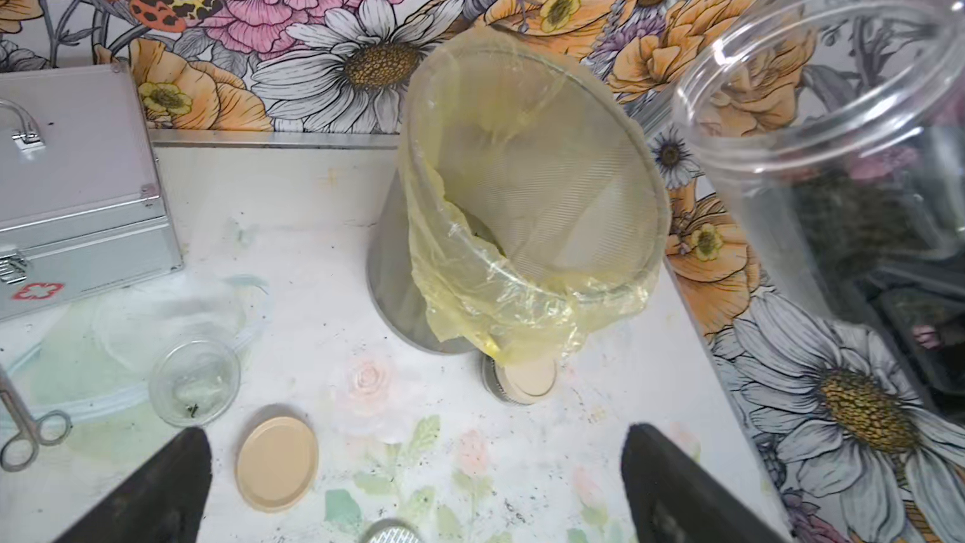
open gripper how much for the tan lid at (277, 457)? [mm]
Around 77 mm.

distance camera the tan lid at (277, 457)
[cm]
Around 43 cm.

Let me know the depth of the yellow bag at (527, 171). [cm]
Around 55 cm.

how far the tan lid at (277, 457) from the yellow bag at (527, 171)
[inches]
Around 16 in.

